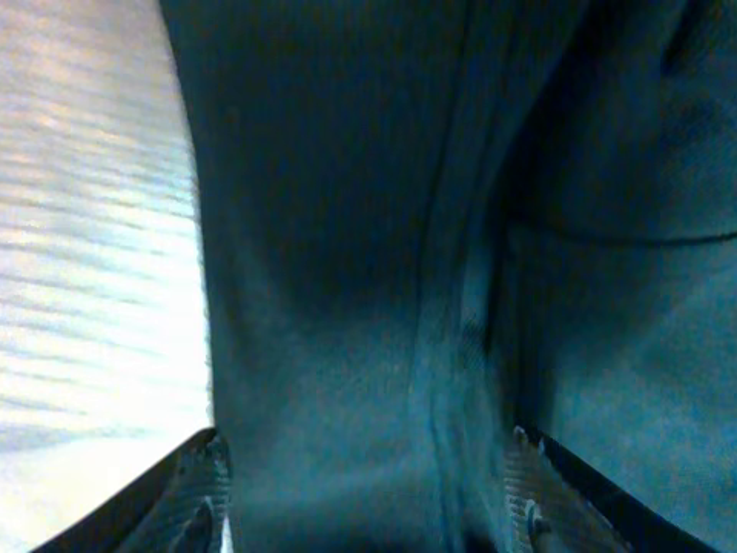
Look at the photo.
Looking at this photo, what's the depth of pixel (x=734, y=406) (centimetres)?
Roughly 13.0 cm.
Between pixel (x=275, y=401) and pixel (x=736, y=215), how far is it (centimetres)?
About 12.0 cm.
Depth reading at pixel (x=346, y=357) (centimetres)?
The camera is 12.9 cm from pixel (x=346, y=357).
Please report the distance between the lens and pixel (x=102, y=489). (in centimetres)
14.6 cm.
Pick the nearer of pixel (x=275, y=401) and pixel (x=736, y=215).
That would be pixel (x=736, y=215).
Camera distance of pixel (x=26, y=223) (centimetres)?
Depth: 11.6 cm.
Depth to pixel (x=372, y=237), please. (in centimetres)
The camera is 11.6 cm from pixel (x=372, y=237).
